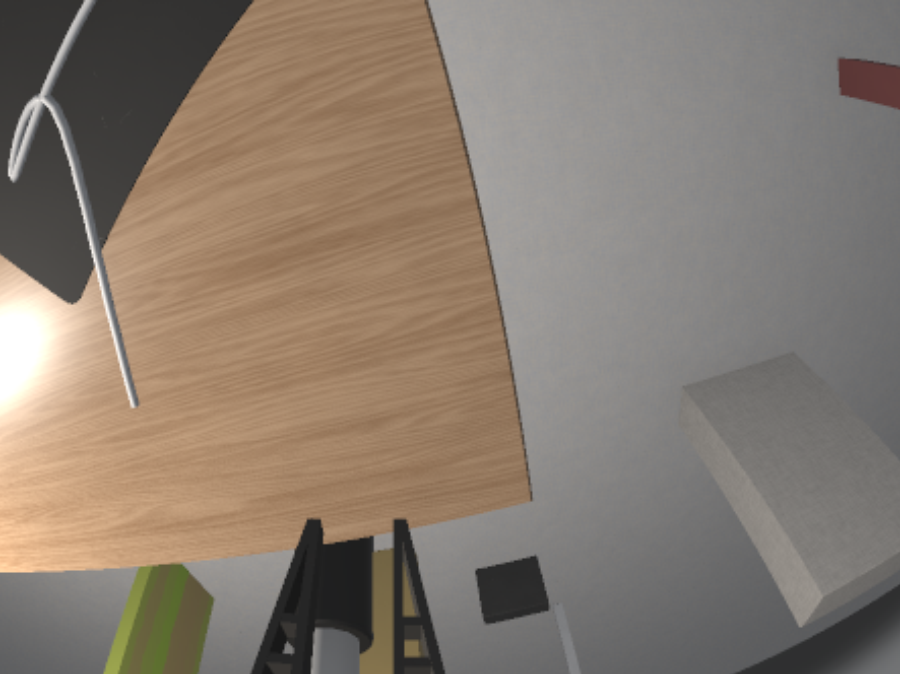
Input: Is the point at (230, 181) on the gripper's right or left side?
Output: left
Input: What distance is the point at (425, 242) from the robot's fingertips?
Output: 7.3 inches
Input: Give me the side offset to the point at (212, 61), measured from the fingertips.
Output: 3.2 inches left
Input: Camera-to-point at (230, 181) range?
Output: 9.5 inches
